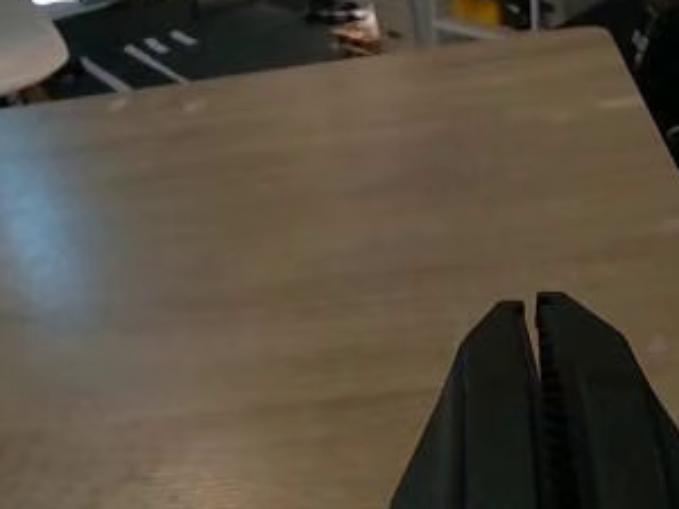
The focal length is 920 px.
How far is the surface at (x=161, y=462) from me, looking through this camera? I'd say 34.2 centimetres.
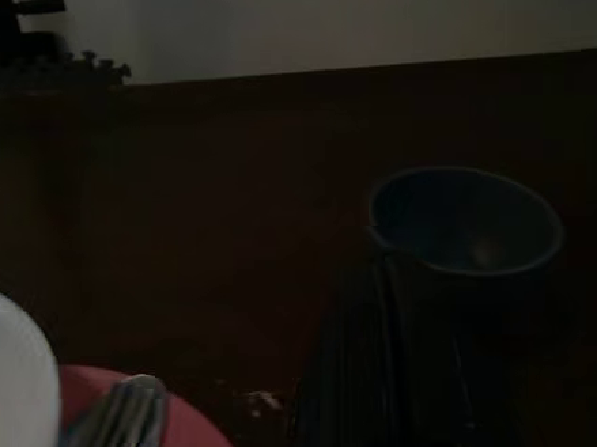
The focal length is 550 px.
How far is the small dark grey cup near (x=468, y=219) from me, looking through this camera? I'd say 31.9 centimetres.
